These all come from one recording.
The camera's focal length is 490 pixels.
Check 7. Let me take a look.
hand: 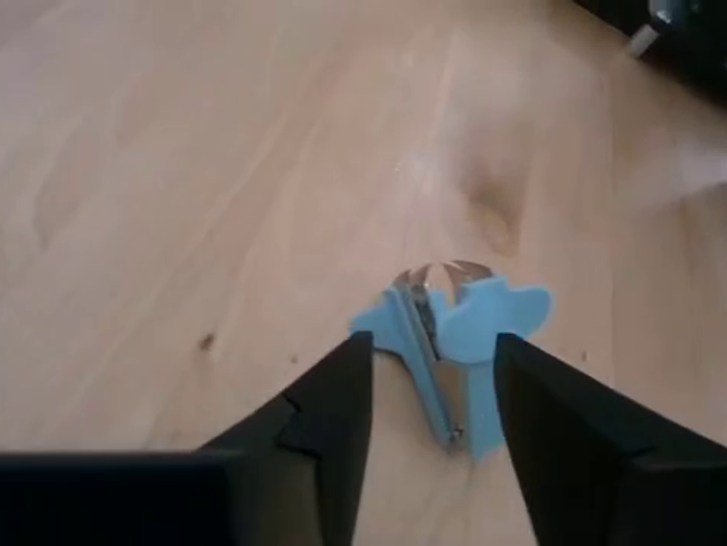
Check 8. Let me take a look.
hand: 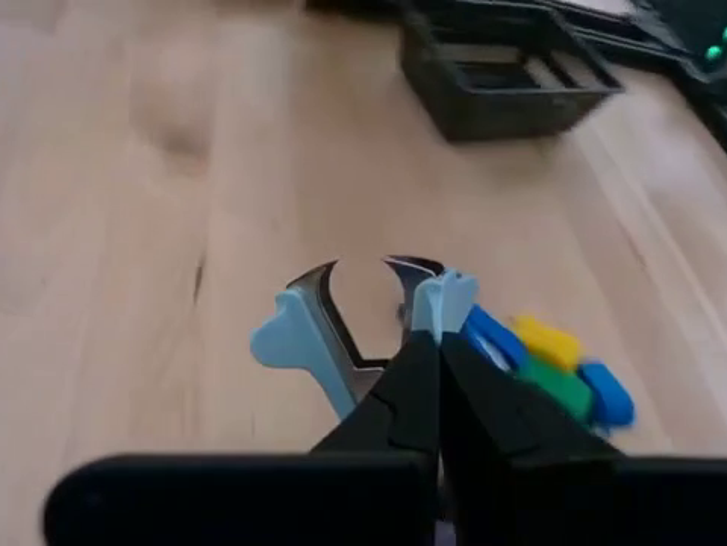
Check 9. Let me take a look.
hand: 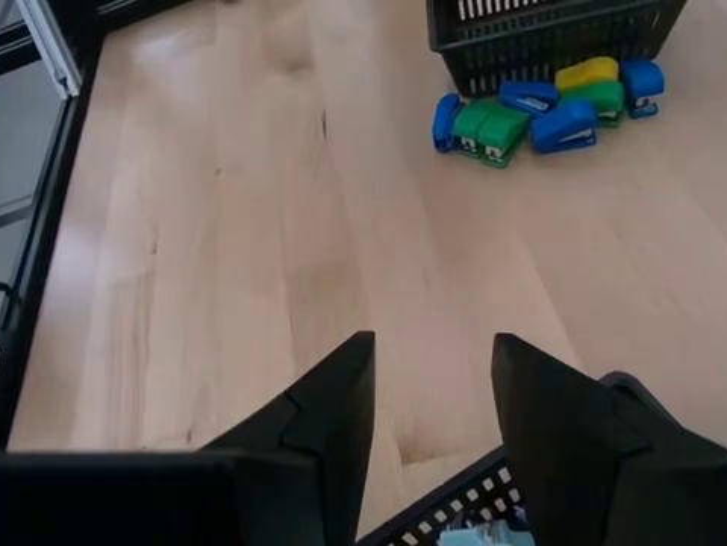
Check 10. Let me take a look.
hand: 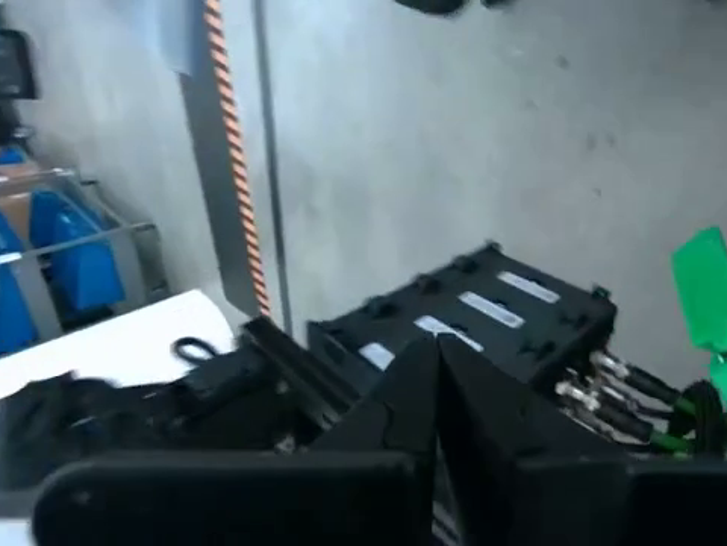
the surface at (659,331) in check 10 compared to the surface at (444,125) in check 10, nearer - the surface at (659,331) in check 10
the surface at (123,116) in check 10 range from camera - 77.3 in
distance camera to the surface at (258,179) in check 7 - 6.6 in
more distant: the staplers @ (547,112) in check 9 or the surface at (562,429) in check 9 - the staplers @ (547,112) in check 9
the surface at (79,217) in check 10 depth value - 86.1 in
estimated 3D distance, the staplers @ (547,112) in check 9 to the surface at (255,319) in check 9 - 8.6 in
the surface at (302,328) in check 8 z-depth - 5.4 in
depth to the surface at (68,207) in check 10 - 90.3 in
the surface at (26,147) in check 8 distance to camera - 10.1 in
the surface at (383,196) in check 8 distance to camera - 11.9 in
